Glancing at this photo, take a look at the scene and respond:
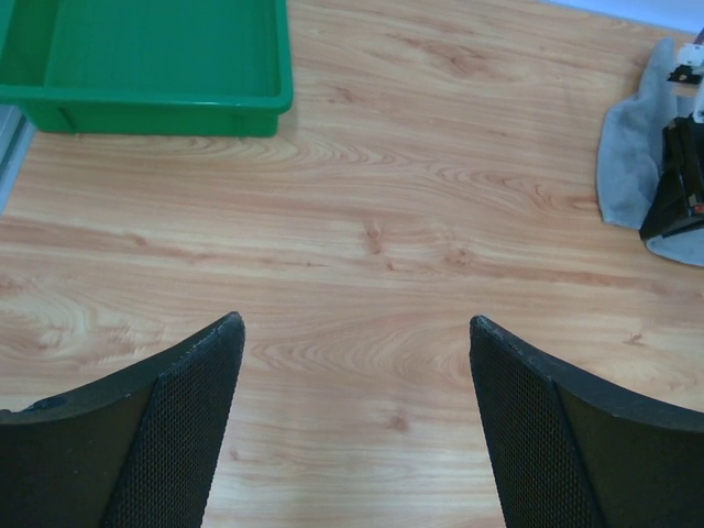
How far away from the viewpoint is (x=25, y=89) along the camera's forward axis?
0.34 m

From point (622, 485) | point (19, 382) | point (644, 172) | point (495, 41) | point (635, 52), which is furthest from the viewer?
point (635, 52)

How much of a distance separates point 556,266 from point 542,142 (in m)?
0.16

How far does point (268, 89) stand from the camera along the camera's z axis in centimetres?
45.6

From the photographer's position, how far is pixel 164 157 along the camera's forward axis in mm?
407

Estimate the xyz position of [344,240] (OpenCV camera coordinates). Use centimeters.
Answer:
(-1.4, -2.6, 41.0)

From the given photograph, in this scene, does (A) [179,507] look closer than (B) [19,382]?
Yes

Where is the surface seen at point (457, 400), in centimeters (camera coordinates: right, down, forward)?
(8.4, 11.6, 37.0)

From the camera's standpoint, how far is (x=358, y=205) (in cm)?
42.7

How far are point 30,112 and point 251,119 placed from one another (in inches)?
7.25

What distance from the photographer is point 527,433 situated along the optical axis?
0.323ft

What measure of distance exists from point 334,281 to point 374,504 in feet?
0.61

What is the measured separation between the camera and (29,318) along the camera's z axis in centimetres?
33.2

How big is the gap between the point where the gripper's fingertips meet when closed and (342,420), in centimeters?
22.4

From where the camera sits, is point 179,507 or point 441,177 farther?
point 441,177

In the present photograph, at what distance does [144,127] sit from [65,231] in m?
0.12

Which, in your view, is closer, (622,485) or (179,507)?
(622,485)

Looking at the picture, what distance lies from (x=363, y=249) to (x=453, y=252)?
9.1 centimetres

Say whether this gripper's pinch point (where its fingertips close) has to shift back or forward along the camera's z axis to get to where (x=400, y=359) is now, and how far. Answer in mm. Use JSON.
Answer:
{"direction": "forward", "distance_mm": 226}

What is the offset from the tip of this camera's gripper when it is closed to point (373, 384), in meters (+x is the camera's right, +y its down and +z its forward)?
(0.013, 0.079, 0.213)

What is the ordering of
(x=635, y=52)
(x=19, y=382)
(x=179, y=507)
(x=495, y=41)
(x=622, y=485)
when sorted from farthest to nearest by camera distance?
(x=635, y=52)
(x=495, y=41)
(x=19, y=382)
(x=179, y=507)
(x=622, y=485)

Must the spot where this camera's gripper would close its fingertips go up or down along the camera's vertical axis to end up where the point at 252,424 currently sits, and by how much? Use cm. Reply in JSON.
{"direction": "down", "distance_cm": 10.2}

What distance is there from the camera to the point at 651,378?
414 millimetres

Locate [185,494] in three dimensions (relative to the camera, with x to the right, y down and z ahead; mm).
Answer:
(-41, 54, 100)

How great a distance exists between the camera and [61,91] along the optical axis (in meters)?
0.34

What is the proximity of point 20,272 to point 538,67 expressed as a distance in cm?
61.6

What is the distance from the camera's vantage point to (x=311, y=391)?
1.153ft
